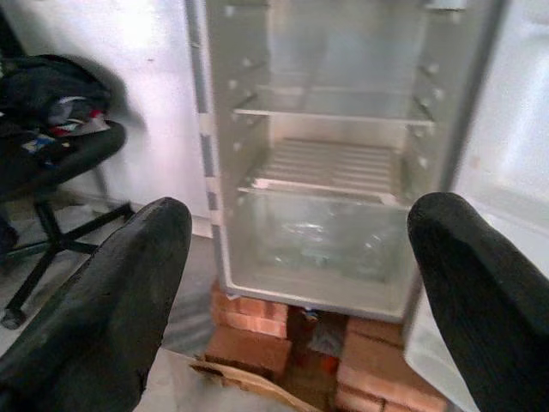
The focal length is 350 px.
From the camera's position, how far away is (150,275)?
0.073 meters

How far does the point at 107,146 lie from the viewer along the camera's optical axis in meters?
1.029

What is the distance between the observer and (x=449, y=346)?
0.260ft

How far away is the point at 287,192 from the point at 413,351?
14.98 inches

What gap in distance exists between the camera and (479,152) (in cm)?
39.2

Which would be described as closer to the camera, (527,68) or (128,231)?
(128,231)

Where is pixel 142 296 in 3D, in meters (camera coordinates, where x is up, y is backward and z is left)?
(-0.019, -0.069, 0.026)

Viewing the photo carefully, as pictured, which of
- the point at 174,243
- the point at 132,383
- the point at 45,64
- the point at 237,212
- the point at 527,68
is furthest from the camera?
the point at 45,64

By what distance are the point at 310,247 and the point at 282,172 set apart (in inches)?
7.97

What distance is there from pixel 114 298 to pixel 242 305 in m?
0.859

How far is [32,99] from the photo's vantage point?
0.931 meters

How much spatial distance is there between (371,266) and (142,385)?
80.0cm

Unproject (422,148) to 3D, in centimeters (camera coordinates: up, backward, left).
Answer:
(10.7, -68.7, -29.7)

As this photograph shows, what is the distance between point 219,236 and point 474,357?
2.294 feet

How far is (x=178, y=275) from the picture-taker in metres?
0.093

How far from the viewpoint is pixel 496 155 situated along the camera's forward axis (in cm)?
39.1

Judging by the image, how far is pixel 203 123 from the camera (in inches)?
24.06

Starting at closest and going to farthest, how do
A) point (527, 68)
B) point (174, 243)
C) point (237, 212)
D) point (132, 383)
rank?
point (132, 383) < point (174, 243) < point (527, 68) < point (237, 212)

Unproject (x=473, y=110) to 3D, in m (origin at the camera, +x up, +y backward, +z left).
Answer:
(0.126, -0.470, -0.273)

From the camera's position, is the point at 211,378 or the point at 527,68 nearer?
the point at 527,68

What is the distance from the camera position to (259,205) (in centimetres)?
82.7

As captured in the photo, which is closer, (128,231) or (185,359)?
(128,231)

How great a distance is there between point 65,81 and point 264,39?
0.624m
